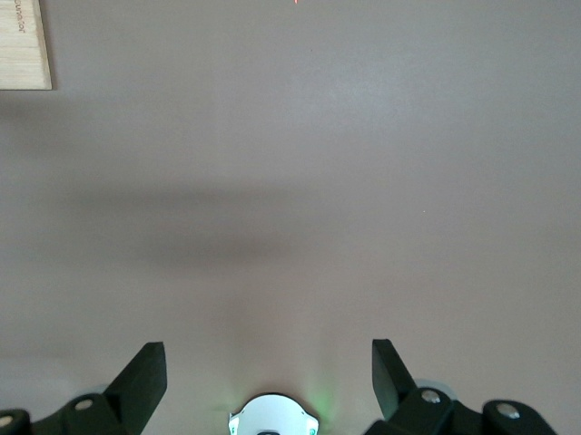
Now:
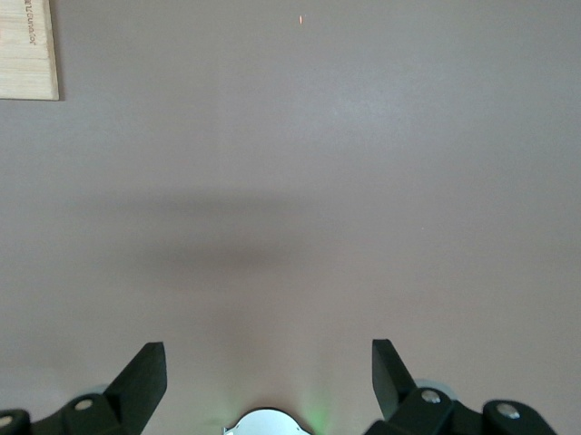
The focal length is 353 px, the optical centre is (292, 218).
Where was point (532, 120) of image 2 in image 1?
[536, 97]
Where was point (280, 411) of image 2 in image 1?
[284, 396]
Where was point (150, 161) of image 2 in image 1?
[146, 150]
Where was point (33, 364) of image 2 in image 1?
[39, 355]
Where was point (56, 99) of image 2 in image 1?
[49, 88]
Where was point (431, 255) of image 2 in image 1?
[433, 238]
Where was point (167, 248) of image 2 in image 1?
[167, 237]
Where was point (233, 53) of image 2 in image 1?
[227, 36]
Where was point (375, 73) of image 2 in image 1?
[373, 53]
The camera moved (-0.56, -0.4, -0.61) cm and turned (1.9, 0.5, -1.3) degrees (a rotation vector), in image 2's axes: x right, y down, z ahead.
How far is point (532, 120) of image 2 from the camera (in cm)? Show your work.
Match in image 1: (536, 97)
Lens distortion: small
Without the rotation = (536, 97) rotated by (-1.9, -0.5, 1.3) degrees = (531, 116)
Parallax in y = 116 − 120 = -4 px, too small to triangulate
Depth by eye ≈ 58.7 cm
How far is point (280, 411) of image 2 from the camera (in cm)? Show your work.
Match in image 1: (284, 396)
Lens distortion: small
Without the rotation = (284, 396) rotated by (-1.9, -0.5, 1.3) degrees = (277, 411)
Parallax in x = 277 − 280 = -3 px, too small to triangulate
Depth by eye ≈ 71.8 cm
